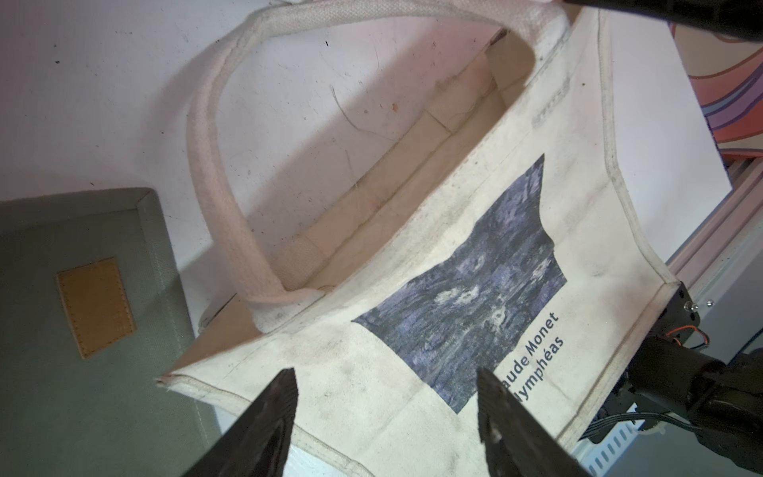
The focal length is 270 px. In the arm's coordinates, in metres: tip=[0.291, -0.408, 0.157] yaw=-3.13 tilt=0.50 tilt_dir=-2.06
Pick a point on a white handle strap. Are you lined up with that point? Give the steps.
White handle strap: pixel (533, 20)
Where the gripper would land: (343, 290)
Offset right in the image ≈ 0.087 m
Offset up in the image ≈ 0.150 m
Image right, in the arm's axes = (cos(yaw), sin(yaw)) = (cos(-3.13), sin(-3.13)) = (-1.000, -0.012)
Image up, in the arm's axes = (-sin(yaw), cos(yaw)) = (0.012, -1.000)
Move = offset right · image right + offset up · image up = 0.087 · (-1.000, -0.012) + 0.150 · (0.012, -1.000) = (-0.085, -0.151) m
Goal = tip + move = (0.291, -0.408) + (-0.085, -0.151) = (0.206, -0.559) m
Length of the move = √((-0.085)² + (-0.151)²) = 0.173 m
Lined up (within 0.02 m)? 0.173 ≥ 0.02, so no
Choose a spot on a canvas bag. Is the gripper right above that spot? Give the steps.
Canvas bag: pixel (520, 280)
Where the gripper would land: (343, 290)
Offset right in the image ≈ 0.177 m
Offset up in the image ≈ -0.001 m
Image right, in the arm's axes = (cos(yaw), sin(yaw)) = (cos(-3.13), sin(-3.13)) = (-1.000, -0.012)
Image up, in the arm's axes = (-sin(yaw), cos(yaw)) = (0.012, -1.000)
Move = offset right · image right + offset up · image up = 0.177 · (-1.000, -0.012) + (-0.001) · (0.012, -1.000) = (-0.177, -0.001) m
Goal = tip + move = (0.291, -0.408) + (-0.177, -0.001) = (0.114, -0.409) m
Length of the move = √((-0.177)² + (-0.001)²) = 0.177 m
Lined up (within 0.02 m)? 0.177 ≥ 0.02, so no
